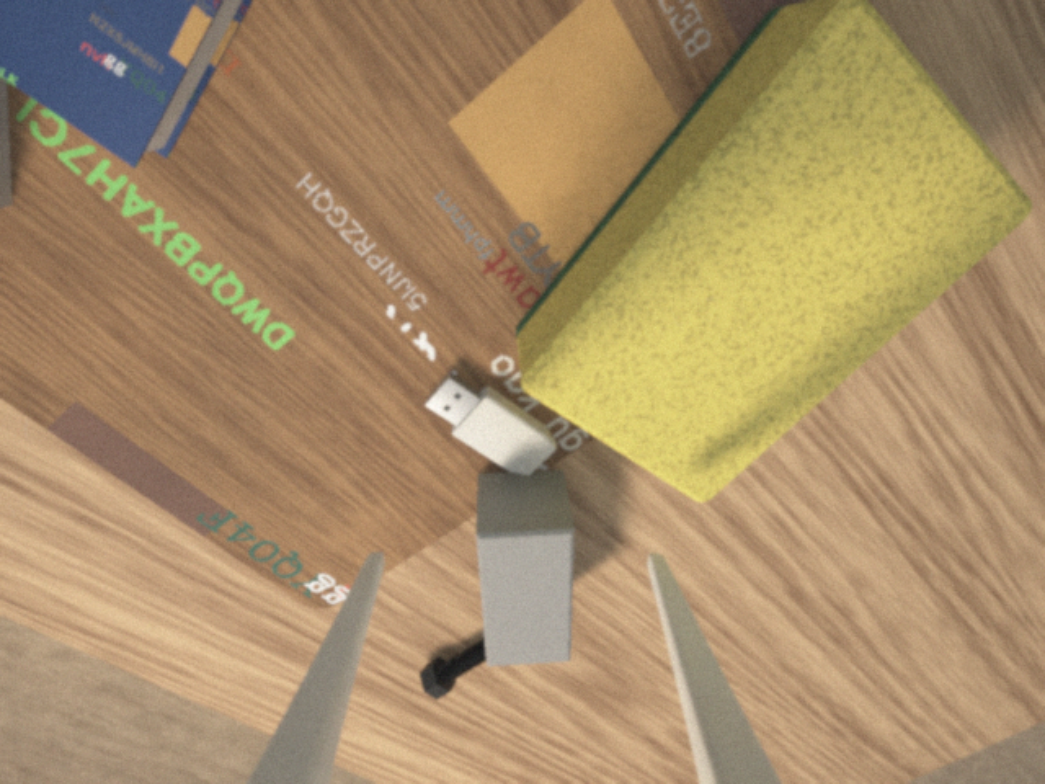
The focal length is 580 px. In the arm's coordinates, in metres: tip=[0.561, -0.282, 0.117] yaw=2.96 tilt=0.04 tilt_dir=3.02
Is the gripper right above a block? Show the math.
Block: pixel (524, 567)
Spot straight below the gripper: (510, 451)
Gap right in the picture ≈ 0.003 m
Gap up in the picture ≈ -0.026 m
Picture right, in the arm's axes = (cos(yaw), sin(yaw)) = (cos(2.96), sin(2.96)) = (-0.984, 0.181)
Picture up, in the arm's axes = (-sin(yaw), cos(yaw)) = (-0.181, -0.984)
Move = gap right · picture right + gap up · picture up = 0.003 · (-0.984, 0.181) + (-0.026) · (-0.181, -0.984) = (0.002, 0.026) m
Goal = tip + move = (0.561, -0.282) + (0.002, 0.026) = (0.563, -0.256) m
Distance to move = √(0.002² + 0.026²) = 0.026 m
Lined up (within 0.02 m)? 0.026 ≥ 0.02, so no
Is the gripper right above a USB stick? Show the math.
USB stick: pixel (492, 425)
Spot straight below the gripper: (510, 451)
Gap right in the picture ≈ -0.006 m
Gap up in the picture ≈ 0.010 m
Picture right, in the arm's axes = (cos(yaw), sin(yaw)) = (cos(2.96), sin(2.96)) = (-0.984, 0.181)
Picture up, in the arm's axes = (-sin(yaw), cos(yaw)) = (-0.181, -0.984)
Move = gap right · picture right + gap up · picture up = -0.006 · (-0.984, 0.181) + 0.010 · (-0.181, -0.984) = (0.004, -0.011) m
Goal = tip + move = (0.561, -0.282) + (0.004, -0.011) = (0.565, -0.293) m
Distance to move = √(0.004² + (-0.011)²) = 0.012 m
Lined up (within 0.02 m)? 0.012 < 0.02, so yes
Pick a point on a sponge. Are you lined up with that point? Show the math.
Sponge: pixel (766, 249)
Spot straight below the gripper: (510, 451)
Gap right in the picture ≈ 0.053 m
Gap up in the picture ≈ 0.071 m
Picture right, in the arm's axes = (cos(yaw), sin(yaw)) = (cos(2.96), sin(2.96)) = (-0.984, 0.181)
Picture up, in the arm's axes = (-sin(yaw), cos(yaw)) = (-0.181, -0.984)
Move = gap right · picture right + gap up · picture up = 0.053 · (-0.984, 0.181) + 0.071 · (-0.181, -0.984) = (-0.065, -0.060) m
Goal = tip + move = (0.561, -0.282) + (-0.065, -0.060) = (0.496, -0.342) m
Distance to move = √((-0.065)² + (-0.060)²) = 0.088 m
Lined up (within 0.02 m)? 0.088 ≥ 0.02, so no
